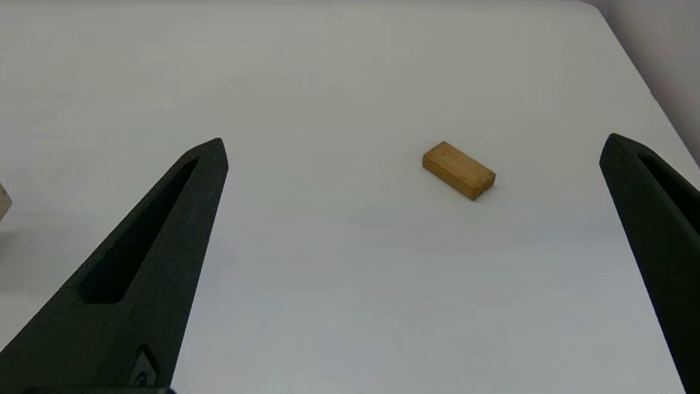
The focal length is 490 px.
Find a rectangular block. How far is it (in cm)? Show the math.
Pixel: (461, 172)
Edge pixels: (429, 150), (487, 189)
Span in pixels = sqrt((487 - 429)^2 + (189 - 150)^2) = 70 px
Real span: about 6.0 cm
Distance from the camera = focal length * real span / span in pixels = 490 * 6.0 / 70 = 42.0 cm
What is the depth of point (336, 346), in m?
0.30
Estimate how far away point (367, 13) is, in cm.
65.0
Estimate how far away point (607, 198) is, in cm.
38.8
